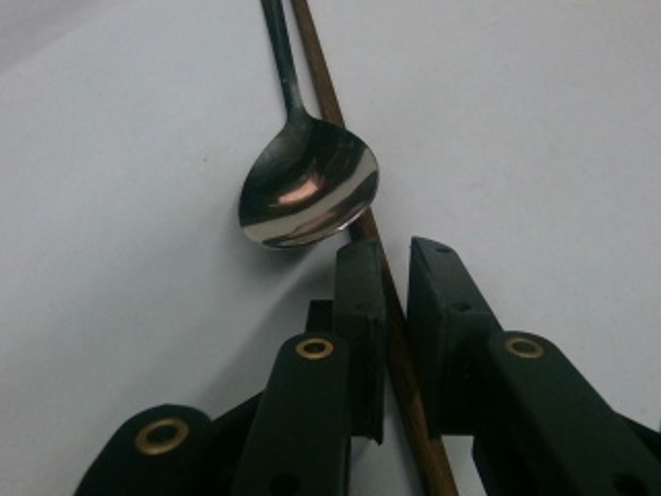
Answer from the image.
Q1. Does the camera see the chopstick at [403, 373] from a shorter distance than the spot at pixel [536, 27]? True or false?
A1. True.

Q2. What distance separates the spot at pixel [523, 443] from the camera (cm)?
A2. 5.5 centimeters.

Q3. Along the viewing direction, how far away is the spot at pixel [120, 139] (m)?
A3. 0.129 meters.

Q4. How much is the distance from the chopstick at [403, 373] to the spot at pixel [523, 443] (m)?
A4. 0.035 meters.

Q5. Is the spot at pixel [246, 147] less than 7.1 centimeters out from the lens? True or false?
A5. False.

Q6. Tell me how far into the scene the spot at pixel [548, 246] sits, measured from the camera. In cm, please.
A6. 12.3 centimeters.

